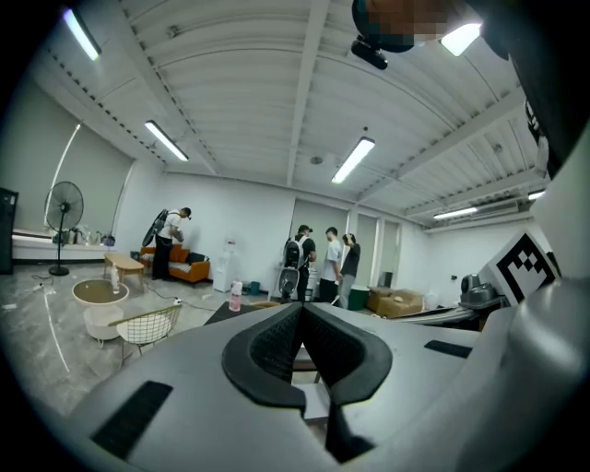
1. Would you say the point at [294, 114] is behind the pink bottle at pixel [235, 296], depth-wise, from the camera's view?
Yes
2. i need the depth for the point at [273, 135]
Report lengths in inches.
About 75.3 inches.
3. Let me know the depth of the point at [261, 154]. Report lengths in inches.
The point at [261, 154] sits about 94.9 inches away.
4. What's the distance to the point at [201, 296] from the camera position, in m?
That's 2.114 metres.
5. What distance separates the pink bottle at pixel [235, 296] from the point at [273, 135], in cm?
Around 226.0 centimetres.
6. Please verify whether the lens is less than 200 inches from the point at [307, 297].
Yes
